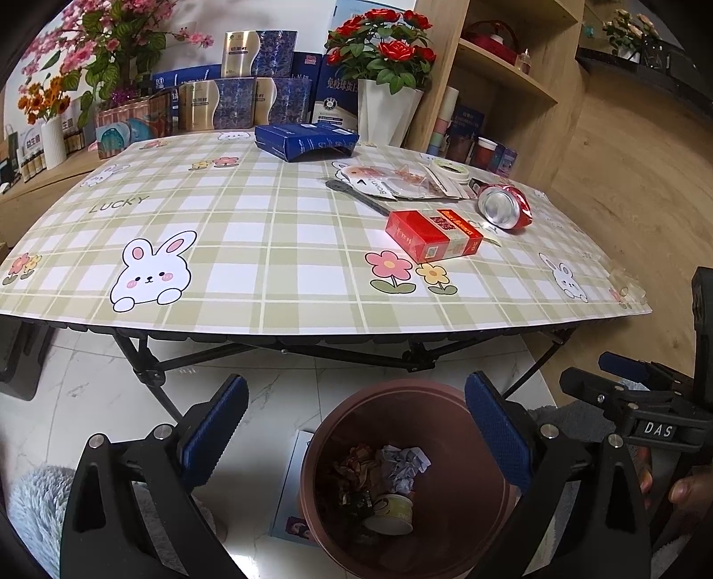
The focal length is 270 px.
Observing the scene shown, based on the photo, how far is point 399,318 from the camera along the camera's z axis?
0.190 metres

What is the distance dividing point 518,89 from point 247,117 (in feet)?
3.092

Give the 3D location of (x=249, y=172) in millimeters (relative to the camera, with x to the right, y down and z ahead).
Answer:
(-145, -172, 332)

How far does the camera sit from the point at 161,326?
0.143m

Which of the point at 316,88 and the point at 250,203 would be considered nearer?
the point at 250,203

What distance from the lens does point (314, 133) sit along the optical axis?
0.395 metres

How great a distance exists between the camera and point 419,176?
0.418 m

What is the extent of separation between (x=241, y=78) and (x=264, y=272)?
739 millimetres

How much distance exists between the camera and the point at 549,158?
0.676 meters

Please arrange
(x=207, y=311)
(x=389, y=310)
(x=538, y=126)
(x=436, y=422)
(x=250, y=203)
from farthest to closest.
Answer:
1. (x=538, y=126)
2. (x=436, y=422)
3. (x=250, y=203)
4. (x=389, y=310)
5. (x=207, y=311)

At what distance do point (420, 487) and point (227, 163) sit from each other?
63.3 centimetres

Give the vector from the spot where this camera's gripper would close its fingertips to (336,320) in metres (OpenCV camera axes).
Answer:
(-0.012, -0.019, 0.047)

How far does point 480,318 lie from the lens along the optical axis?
0.207 metres

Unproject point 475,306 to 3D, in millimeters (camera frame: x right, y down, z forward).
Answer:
(102, 8, 217)

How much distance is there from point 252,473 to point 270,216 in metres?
0.518

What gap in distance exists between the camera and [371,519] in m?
0.346

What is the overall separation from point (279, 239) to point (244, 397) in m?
0.159

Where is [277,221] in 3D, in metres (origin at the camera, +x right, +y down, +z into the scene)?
(-0.074, -0.072, 0.250)

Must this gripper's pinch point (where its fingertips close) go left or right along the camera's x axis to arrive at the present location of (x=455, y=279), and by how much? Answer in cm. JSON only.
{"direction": "right", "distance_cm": 9.2}

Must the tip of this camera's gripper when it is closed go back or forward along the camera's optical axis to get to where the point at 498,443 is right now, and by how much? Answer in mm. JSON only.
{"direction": "back", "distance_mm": 58}

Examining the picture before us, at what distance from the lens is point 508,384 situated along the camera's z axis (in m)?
0.766

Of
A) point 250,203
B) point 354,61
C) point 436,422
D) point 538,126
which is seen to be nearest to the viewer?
point 250,203

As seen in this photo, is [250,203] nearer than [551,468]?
No

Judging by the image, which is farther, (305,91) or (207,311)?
(305,91)

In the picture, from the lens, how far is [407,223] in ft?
0.801

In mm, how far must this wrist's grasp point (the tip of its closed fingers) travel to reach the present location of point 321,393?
565

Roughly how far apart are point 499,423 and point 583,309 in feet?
1.018
